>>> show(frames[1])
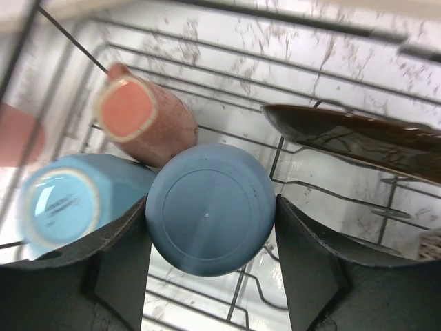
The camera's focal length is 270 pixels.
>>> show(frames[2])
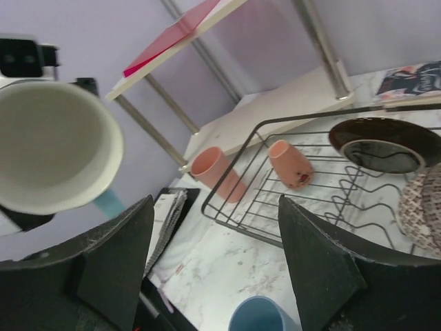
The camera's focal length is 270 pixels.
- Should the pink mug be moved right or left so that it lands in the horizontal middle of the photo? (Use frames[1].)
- Right.
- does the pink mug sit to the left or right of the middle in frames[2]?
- Right.
